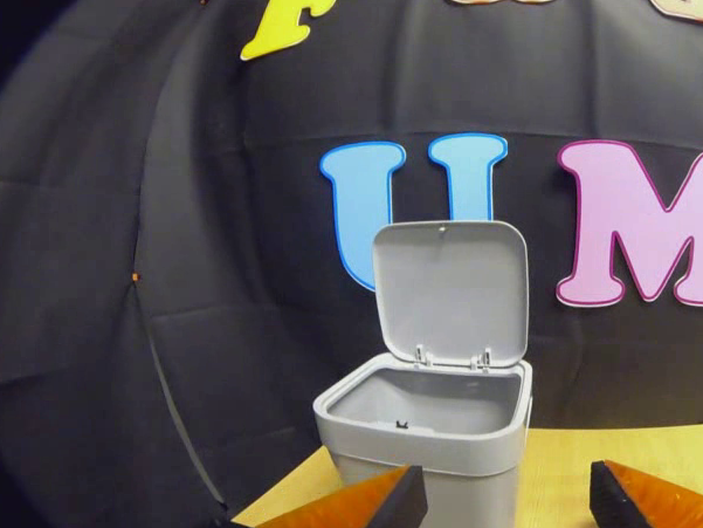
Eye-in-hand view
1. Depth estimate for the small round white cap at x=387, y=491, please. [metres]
I can't answer that: there isn't a small round white cap in the photo.
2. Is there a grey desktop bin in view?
yes
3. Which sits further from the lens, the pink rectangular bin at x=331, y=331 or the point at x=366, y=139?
This image doesn't seem to have a pink rectangular bin in it.
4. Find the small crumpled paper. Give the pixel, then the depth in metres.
No small crumpled paper in view, so I can't say.
